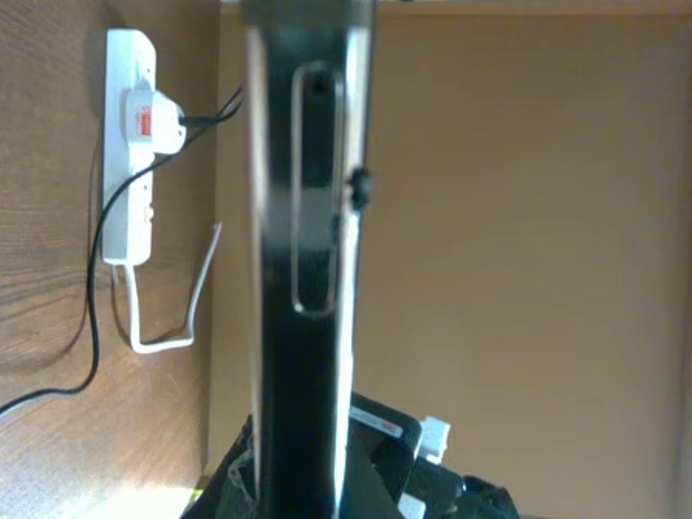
[request] nearer the camera? point [633, 513] or point [44, 244]
[reply] point [44, 244]
[request] How much distance separates the camera from point [488, 383] (m)?
[reply] 0.845
[request] I need the actual distance from point [488, 383] to point [626, 70], not the on-screen one. Report lengths in m.
[reply] 0.539
[request] Assess if point [115, 276] is at a larger distance from the camera than point [635, 19]. Answer yes or no.
[reply] No.
[request] What is the true 3D distance from point [219, 273] to point [44, 244] (m)?
[reply] 0.515
